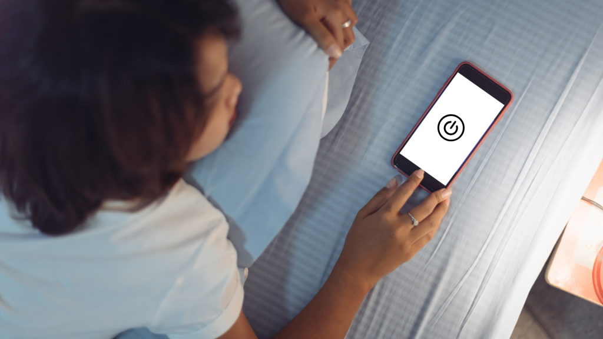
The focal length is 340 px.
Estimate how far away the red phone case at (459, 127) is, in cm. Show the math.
Opposite edges: (494, 80), (419, 186)
True size ≈ 23.8 cm
Size in the image = sqrt((494 - 419)^2 + (186 - 80)^2) = 130 px
Depth = focal length * true size / size in the image = 340 * 23.8 / 130 = 62.2 cm
